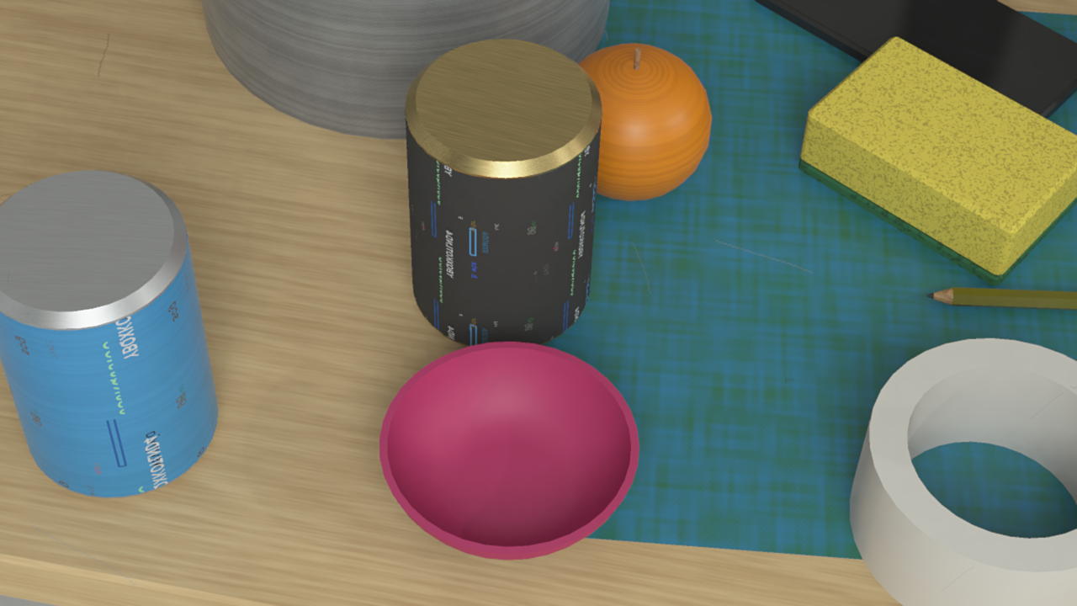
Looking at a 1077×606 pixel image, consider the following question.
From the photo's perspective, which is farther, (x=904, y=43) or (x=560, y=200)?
(x=904, y=43)

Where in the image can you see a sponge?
(942, 159)

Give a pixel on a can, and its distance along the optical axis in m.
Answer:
[502,191], 0.686 m

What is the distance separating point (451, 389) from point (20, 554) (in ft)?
0.566

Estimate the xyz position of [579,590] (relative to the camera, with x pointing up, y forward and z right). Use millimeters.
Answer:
(-106, 693, 15)

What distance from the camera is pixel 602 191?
0.797 metres

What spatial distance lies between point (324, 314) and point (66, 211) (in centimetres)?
14.4

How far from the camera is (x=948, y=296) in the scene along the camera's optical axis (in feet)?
2.559

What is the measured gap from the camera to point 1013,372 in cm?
70.5

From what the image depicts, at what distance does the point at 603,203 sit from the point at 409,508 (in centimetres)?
19.7

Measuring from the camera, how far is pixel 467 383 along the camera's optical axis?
73.1cm

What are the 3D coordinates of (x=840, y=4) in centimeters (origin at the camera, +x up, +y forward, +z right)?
(14.2, 89.3, 14.4)

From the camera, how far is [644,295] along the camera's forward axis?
785mm

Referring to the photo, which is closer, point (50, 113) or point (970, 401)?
point (970, 401)

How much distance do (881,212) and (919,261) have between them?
28 millimetres

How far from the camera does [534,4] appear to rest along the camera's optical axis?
80.4 cm

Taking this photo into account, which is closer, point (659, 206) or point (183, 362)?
point (183, 362)

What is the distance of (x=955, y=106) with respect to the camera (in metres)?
0.810

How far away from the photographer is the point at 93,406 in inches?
26.16
